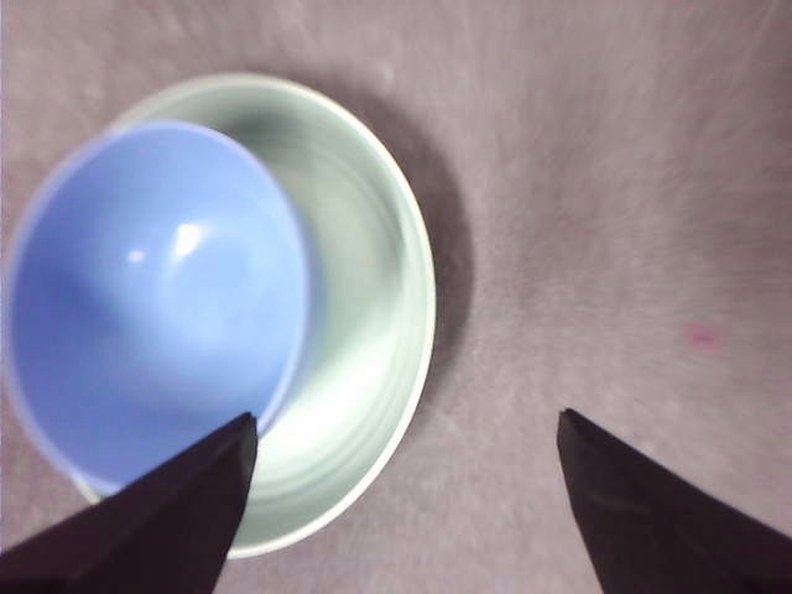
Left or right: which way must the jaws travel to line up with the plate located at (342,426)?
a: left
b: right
a
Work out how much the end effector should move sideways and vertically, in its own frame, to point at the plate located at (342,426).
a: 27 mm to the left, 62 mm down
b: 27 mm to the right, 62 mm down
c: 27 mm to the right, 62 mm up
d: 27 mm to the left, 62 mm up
a
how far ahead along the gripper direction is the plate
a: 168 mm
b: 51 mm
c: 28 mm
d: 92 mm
d
